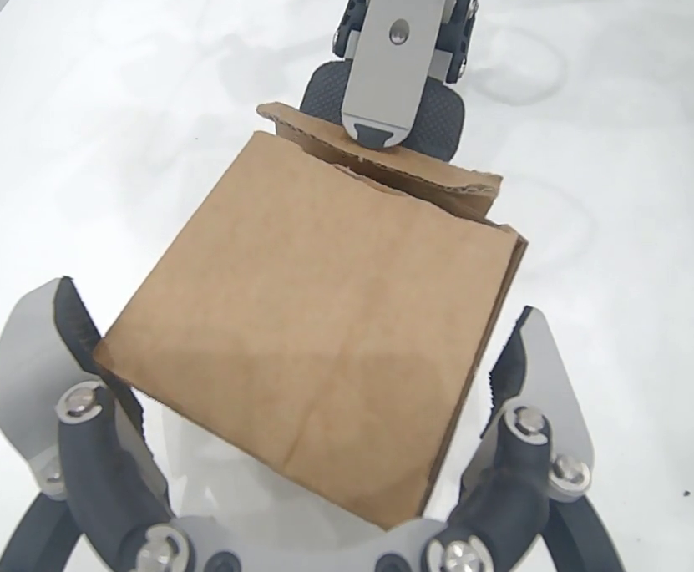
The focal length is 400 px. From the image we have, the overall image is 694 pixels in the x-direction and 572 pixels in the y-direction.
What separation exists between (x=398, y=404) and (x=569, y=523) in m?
0.039

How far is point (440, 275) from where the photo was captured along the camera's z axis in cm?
10.4

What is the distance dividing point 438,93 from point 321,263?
71 millimetres

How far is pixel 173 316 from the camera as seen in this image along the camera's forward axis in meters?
0.093

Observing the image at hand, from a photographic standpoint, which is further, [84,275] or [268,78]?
[268,78]

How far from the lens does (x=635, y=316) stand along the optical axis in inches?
7.51

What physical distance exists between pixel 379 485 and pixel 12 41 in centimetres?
35.7

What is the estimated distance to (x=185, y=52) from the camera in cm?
24.6

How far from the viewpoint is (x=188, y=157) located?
0.212 meters

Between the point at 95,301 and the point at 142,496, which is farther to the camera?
the point at 95,301

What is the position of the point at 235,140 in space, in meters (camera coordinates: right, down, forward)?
(-0.062, -0.081, 0.218)

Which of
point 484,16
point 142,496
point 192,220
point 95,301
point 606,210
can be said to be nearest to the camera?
point 142,496

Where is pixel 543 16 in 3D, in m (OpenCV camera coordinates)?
(0.136, -0.187, 0.281)

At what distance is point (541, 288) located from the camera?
7.60 inches

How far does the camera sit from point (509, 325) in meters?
0.184

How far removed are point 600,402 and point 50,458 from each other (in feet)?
0.637

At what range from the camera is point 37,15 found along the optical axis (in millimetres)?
257

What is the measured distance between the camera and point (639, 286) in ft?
0.649

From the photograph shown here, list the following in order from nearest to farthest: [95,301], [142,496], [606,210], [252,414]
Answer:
1. [142,496]
2. [252,414]
3. [95,301]
4. [606,210]

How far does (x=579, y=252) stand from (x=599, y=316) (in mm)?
33

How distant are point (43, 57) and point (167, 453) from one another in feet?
0.885

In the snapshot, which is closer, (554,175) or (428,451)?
(428,451)

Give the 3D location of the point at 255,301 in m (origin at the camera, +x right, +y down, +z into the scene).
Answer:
(-0.022, 0.004, 0.097)
